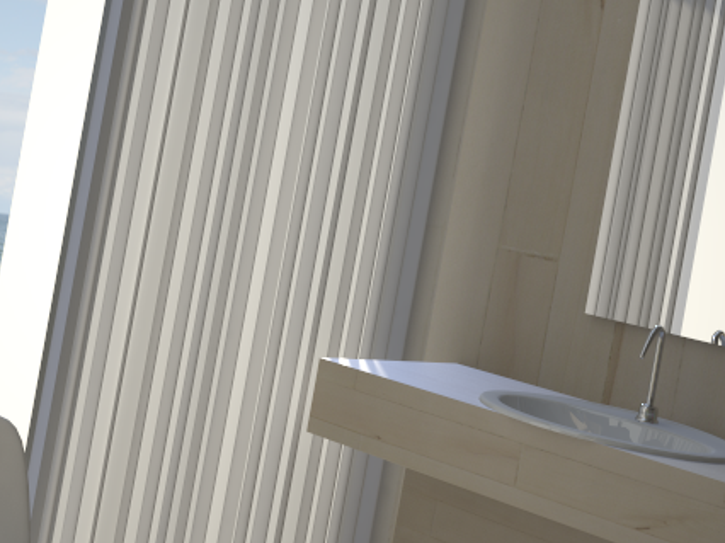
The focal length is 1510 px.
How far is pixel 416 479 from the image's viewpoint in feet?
12.7

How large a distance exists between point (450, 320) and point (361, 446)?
633 mm

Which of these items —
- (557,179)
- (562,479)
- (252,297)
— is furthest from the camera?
(557,179)

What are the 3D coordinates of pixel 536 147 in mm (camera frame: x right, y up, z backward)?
(438, 316, -3853)

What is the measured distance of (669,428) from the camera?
3.42 m

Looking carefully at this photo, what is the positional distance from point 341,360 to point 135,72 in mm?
893

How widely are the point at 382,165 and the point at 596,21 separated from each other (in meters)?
0.64

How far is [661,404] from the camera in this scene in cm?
360

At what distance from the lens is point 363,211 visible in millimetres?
3673

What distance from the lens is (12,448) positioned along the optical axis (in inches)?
107

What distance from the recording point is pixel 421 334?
12.9 ft

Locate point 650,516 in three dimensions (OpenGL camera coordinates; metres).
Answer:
(0.54, -0.46, -3.00)

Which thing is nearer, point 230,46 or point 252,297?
point 230,46

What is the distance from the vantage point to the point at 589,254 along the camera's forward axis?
3739mm

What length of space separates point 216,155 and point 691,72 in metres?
1.14

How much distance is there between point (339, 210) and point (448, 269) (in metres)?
0.49

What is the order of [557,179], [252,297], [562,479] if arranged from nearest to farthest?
[562,479] < [252,297] < [557,179]

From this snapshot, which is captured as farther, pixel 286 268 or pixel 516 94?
pixel 516 94

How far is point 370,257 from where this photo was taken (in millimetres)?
3736

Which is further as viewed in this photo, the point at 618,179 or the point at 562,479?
the point at 618,179

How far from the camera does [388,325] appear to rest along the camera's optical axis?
3.83m

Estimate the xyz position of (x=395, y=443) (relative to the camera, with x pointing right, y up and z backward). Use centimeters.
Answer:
(7, -38, -341)

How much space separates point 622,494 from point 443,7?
4.42ft
